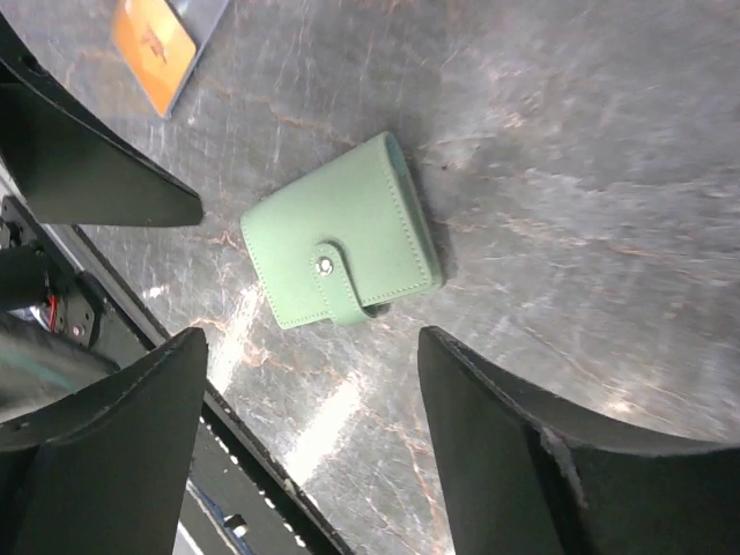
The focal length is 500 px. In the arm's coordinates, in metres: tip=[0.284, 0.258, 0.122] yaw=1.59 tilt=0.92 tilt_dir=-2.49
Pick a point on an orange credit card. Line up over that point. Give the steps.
Orange credit card: at (153, 41)
Going straight down, the gripper lands at: (460, 280)
Gap right in the image ~ -0.223 m
Gap up in the image ~ 0.142 m
Image right, in the arm's axes = (cos(yaw), sin(yaw)) = (cos(1.59), sin(1.59)) = (-0.019, 1.000)
Image up, in the arm's axes = (-sin(yaw), cos(yaw)) = (-1.000, -0.019)
Move = gap right * image right + gap up * image up = -0.223 * (-0.019, 1.000) + 0.142 * (-1.000, -0.019) = (-0.138, -0.226) m
New position = tip + move = (0.284, 0.258) + (-0.138, -0.226) = (0.146, 0.032) m
Distance to move = sqrt((-0.138)**2 + (-0.226)**2) = 0.265 m
Already lined up (within 0.02 m)? 0.265 >= 0.02, so no
